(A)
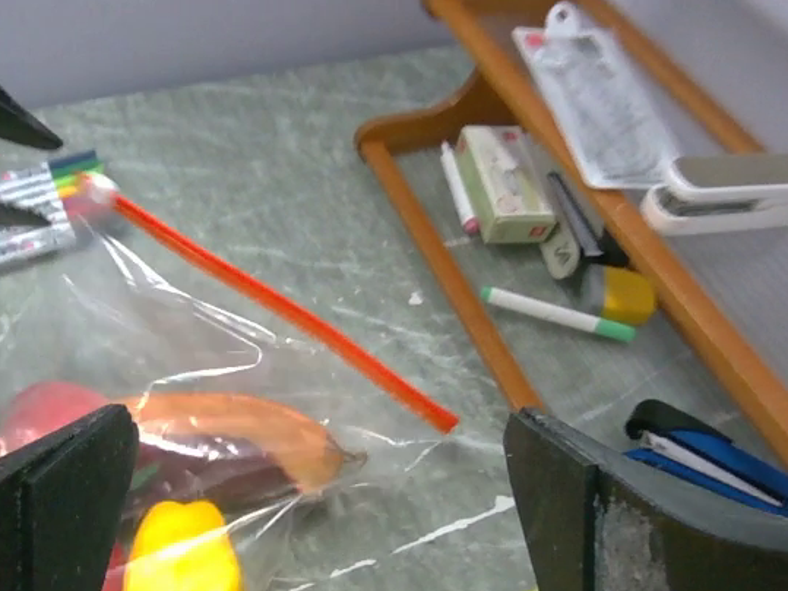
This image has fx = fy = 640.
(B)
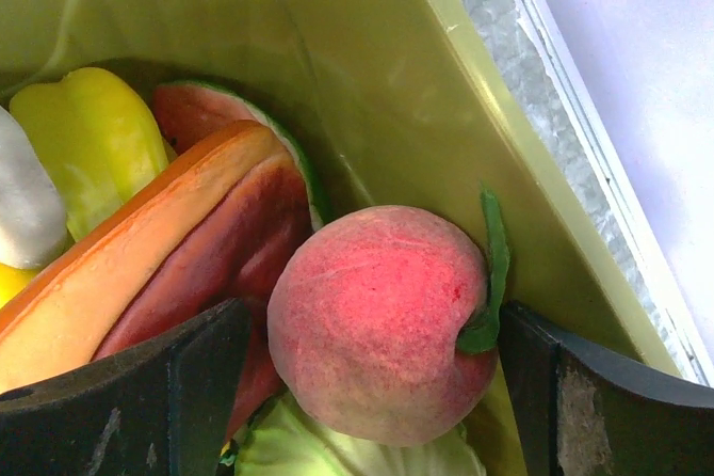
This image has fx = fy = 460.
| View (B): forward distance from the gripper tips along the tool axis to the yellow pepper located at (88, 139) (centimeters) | 4.6 |
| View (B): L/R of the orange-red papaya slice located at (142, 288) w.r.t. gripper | left |
